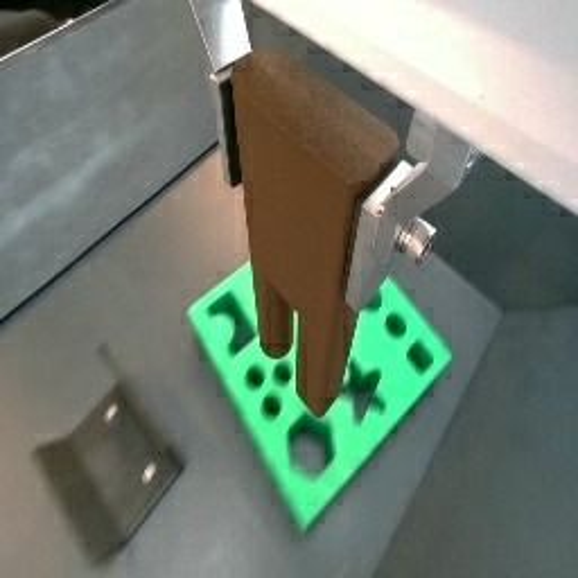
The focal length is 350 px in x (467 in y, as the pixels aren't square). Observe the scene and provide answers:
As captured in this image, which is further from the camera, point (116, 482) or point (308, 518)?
point (116, 482)

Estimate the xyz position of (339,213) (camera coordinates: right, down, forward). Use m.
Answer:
(0.018, -0.018, 0.112)

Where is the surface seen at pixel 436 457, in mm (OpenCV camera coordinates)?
(181, 149, 411)

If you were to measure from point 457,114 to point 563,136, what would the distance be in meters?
0.018

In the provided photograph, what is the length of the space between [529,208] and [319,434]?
32.7 centimetres

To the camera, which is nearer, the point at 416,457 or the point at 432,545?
the point at 432,545

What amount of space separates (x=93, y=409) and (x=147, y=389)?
0.064 metres

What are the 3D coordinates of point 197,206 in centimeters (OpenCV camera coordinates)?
(-13.7, -10.0, 57.0)

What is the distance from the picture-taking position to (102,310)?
1.599 ft

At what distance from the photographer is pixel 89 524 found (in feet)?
1.170

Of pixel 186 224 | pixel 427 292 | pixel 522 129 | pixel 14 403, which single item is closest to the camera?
pixel 522 129

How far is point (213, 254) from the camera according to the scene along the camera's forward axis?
53.2 centimetres

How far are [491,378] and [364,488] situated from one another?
0.193m

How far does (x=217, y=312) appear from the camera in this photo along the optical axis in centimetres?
45.7

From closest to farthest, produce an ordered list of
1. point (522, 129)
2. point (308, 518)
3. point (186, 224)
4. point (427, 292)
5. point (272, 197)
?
point (522, 129), point (272, 197), point (308, 518), point (427, 292), point (186, 224)

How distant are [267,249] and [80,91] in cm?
49.5

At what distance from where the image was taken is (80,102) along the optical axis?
0.511m

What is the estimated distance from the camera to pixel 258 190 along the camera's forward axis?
0.470 feet

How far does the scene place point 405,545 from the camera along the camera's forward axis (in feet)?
1.199

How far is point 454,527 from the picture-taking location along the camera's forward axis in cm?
34.7

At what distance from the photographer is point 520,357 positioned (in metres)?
0.431

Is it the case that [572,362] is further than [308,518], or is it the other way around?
[572,362]

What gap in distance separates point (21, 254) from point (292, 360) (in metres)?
0.390
